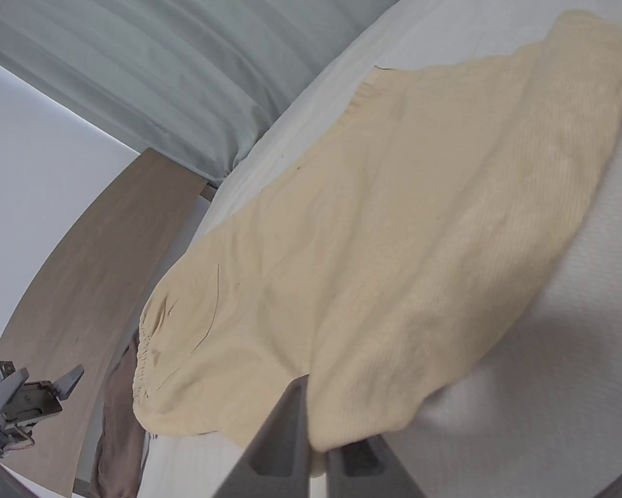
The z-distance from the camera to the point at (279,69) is 90.5 centimetres.
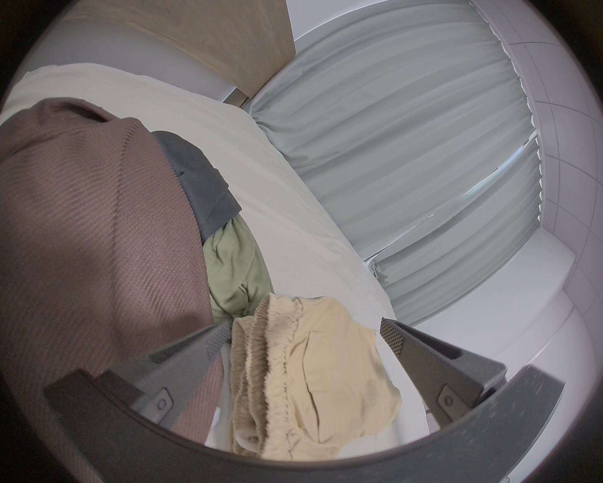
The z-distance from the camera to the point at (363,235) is 122.1 centimetres.
